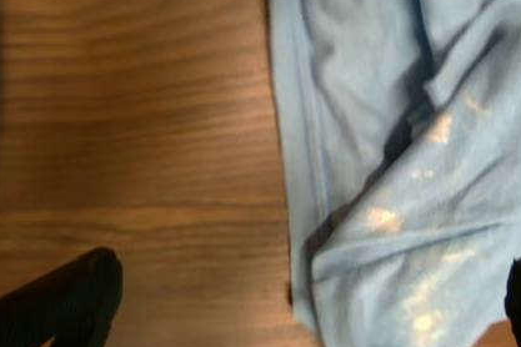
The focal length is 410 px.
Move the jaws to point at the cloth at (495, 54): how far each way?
The move is 0.089 meters right and 0.017 meters up.
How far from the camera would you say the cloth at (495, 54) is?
That's 0.202 meters.
